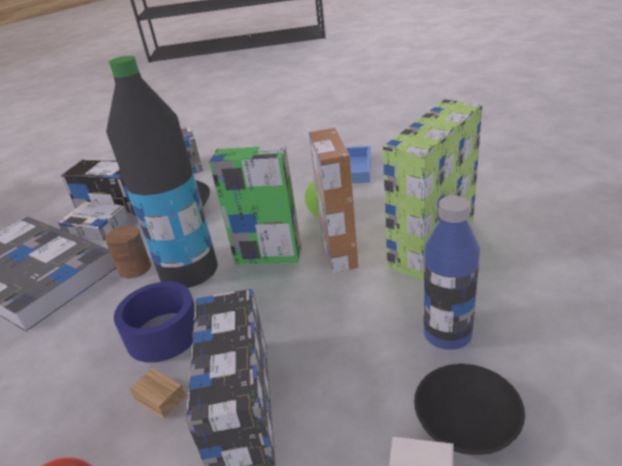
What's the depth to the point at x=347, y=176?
25.6 in.
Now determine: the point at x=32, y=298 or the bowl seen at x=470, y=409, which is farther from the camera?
The point at x=32, y=298.
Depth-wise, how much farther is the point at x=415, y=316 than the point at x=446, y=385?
4.1 in.
